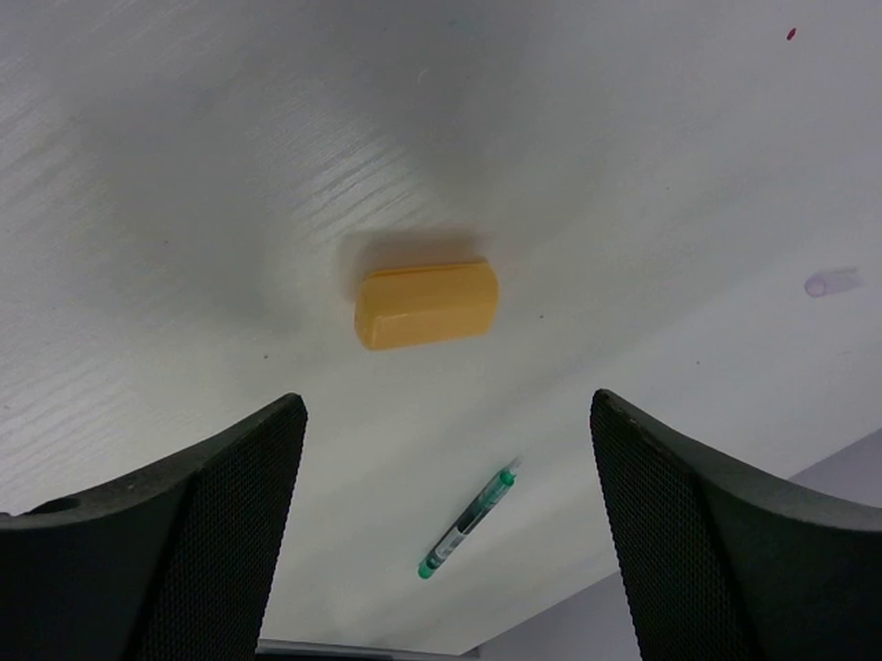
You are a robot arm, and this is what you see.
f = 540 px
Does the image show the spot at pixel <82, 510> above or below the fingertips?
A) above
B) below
B)
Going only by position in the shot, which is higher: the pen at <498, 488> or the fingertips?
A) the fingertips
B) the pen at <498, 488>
A)
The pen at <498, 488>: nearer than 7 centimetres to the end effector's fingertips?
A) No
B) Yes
A)
